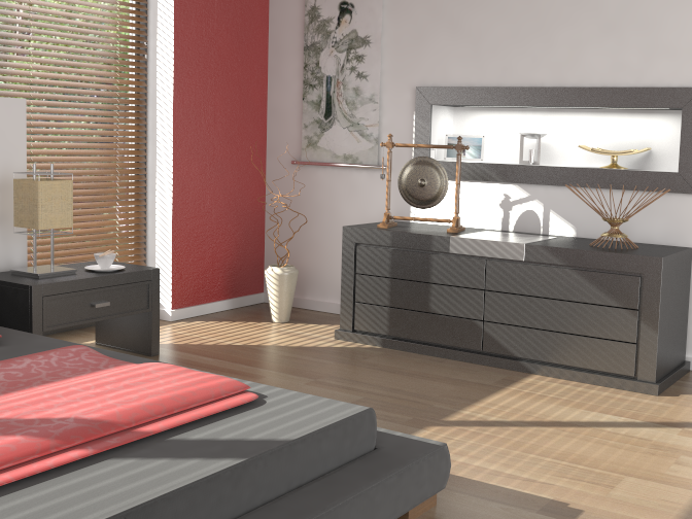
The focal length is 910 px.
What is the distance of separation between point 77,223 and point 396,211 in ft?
5.73

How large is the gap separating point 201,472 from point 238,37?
383 centimetres

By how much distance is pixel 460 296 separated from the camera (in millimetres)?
4457

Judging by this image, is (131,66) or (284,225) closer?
(131,66)

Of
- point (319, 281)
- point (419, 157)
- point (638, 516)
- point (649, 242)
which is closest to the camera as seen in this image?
point (638, 516)

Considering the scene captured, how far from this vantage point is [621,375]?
13.3 ft

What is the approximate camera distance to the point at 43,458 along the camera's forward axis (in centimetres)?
215

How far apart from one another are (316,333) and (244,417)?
2.51 meters

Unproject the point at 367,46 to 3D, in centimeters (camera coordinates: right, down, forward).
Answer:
(12, -124, 528)

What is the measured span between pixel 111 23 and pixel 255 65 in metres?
0.99

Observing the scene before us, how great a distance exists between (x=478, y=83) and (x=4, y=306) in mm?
2612

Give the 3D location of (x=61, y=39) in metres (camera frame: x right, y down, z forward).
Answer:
(-1.44, -1.12, 4.72)

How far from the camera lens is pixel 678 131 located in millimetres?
4547

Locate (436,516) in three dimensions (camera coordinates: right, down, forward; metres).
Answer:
(0.26, 0.74, 2.65)

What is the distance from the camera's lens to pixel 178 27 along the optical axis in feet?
16.7

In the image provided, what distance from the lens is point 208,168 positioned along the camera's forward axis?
5.41m

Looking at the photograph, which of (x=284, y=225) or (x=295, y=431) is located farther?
(x=284, y=225)

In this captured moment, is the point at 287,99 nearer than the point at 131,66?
No

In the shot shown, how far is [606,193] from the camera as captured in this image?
14.9 ft

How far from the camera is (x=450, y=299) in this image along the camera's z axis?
4493 millimetres

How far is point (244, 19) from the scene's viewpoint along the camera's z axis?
217 inches

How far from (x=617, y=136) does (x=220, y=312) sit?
8.29 ft

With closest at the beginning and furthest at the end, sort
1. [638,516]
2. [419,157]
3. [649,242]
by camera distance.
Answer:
[638,516] < [649,242] < [419,157]
